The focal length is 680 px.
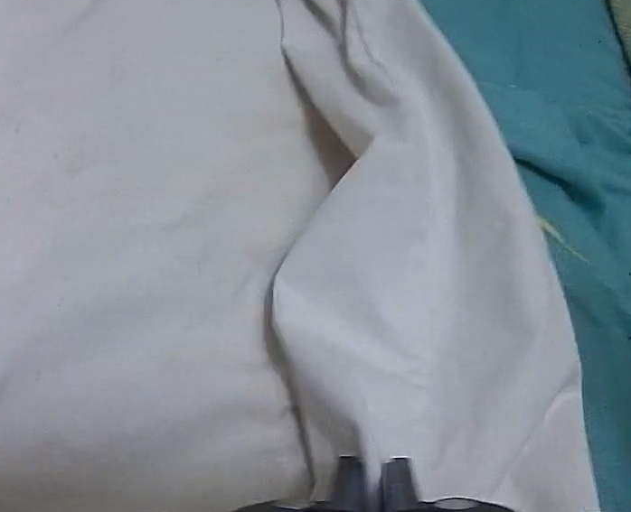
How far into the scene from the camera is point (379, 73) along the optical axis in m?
0.246

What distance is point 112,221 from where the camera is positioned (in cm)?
19.9

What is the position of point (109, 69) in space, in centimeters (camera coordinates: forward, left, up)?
(22.1, 7.2, 6.5)

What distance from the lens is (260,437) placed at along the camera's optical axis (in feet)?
0.616

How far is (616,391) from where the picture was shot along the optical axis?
0.301 m

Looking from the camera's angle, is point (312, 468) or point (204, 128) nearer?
point (312, 468)

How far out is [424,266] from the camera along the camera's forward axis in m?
0.205

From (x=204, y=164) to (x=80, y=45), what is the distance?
0.065m

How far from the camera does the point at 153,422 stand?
179mm

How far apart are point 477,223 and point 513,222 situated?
0.038ft

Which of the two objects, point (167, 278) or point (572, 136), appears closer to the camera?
point (167, 278)

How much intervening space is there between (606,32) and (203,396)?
1.541ft

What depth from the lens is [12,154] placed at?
0.195m

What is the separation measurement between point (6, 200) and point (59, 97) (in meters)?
0.042

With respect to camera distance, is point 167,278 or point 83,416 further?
point 167,278

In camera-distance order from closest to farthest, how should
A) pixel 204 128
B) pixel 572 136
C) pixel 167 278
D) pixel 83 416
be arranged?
pixel 83 416 → pixel 167 278 → pixel 204 128 → pixel 572 136

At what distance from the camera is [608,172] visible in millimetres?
408

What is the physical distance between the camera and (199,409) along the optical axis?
7.31 inches

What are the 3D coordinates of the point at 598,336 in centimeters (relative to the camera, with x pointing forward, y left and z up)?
(30.8, -13.7, -3.8)

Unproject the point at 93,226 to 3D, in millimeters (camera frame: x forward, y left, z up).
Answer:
(197, 67, 10)

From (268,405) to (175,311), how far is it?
3.9 cm

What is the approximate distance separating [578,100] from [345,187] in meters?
0.283

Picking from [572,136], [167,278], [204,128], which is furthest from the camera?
[572,136]
